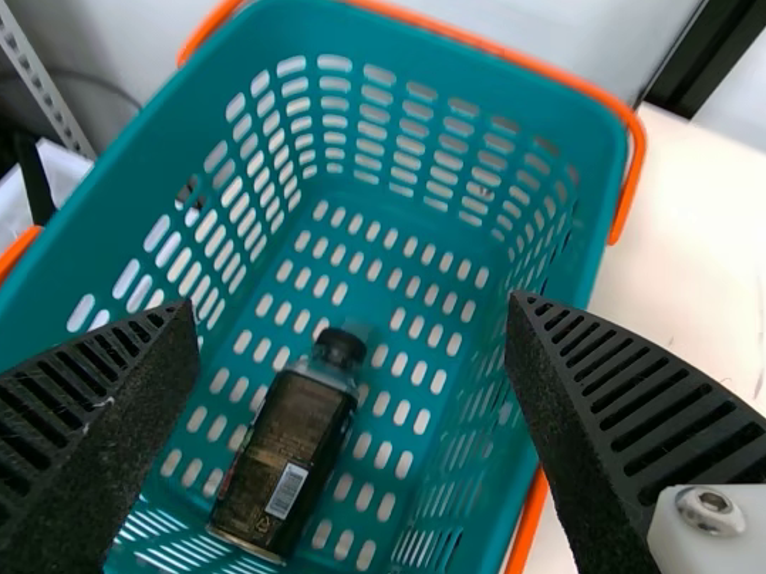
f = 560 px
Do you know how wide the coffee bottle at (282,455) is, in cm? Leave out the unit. 6
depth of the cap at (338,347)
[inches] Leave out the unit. 16
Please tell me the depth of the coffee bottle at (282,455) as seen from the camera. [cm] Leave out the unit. 36
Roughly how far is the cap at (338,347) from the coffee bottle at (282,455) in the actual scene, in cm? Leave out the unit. 9
